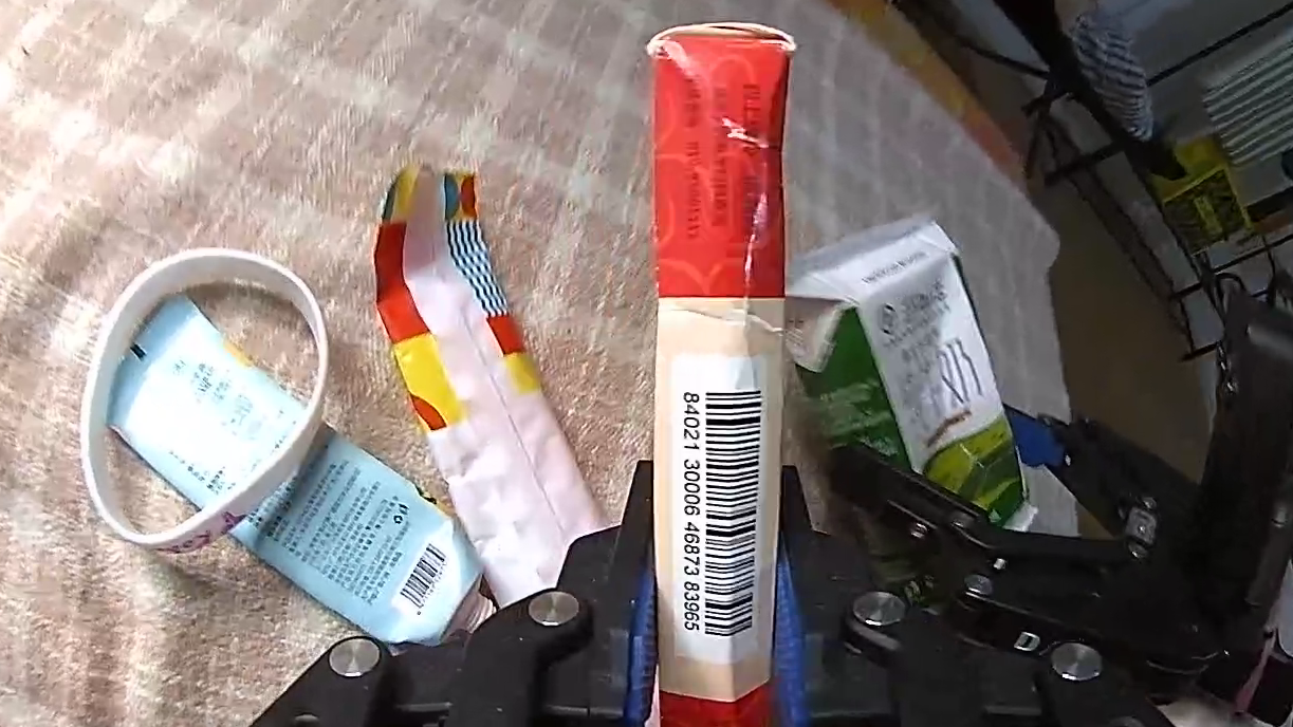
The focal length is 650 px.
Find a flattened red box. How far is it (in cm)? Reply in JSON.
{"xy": [718, 329], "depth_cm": 7.7}
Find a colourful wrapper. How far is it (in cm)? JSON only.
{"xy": [478, 371], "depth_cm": 15.2}
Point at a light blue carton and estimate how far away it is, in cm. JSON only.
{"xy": [309, 477], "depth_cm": 11.6}
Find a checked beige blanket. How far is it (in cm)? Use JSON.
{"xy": [288, 54], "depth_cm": 14.0}
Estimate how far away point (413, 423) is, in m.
0.139
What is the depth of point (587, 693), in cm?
6.5
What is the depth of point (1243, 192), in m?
1.564
